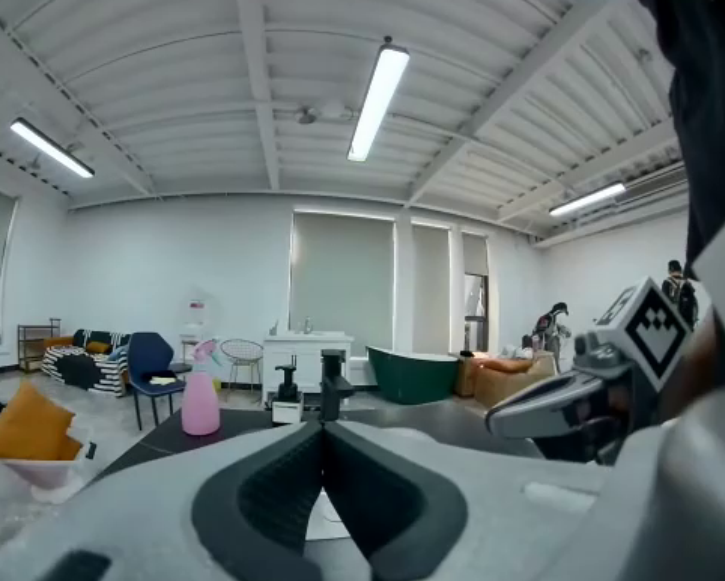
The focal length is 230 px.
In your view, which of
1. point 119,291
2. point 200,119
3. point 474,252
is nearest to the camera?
point 200,119

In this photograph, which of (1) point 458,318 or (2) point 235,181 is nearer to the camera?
(2) point 235,181

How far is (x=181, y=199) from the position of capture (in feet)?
8.679

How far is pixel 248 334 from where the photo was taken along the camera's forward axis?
2729mm

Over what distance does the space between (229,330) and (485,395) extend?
3422mm

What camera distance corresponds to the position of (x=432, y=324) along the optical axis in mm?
3627

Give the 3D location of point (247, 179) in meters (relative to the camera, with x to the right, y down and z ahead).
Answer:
(-1.541, -1.584, 2.764)

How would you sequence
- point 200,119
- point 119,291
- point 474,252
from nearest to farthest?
point 200,119 < point 119,291 < point 474,252

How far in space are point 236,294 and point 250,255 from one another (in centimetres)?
57.7

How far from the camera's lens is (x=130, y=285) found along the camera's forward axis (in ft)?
7.427

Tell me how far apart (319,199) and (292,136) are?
1.149m

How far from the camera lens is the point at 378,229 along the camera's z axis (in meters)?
3.531

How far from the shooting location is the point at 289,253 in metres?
3.042

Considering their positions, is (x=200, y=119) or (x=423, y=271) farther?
(x=423, y=271)

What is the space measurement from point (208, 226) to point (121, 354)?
2.081 meters

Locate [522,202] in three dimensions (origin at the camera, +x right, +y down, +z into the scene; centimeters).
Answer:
(257.0, -141.1, 327.3)

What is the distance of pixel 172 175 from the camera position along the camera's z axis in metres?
2.360

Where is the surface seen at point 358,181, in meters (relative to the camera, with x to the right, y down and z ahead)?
(-0.022, -1.578, 3.170)

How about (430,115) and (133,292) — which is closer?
(430,115)

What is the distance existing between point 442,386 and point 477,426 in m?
2.596

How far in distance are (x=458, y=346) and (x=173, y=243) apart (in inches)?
183.55

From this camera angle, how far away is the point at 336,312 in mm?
3194

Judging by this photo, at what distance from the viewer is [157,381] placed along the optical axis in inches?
50.22
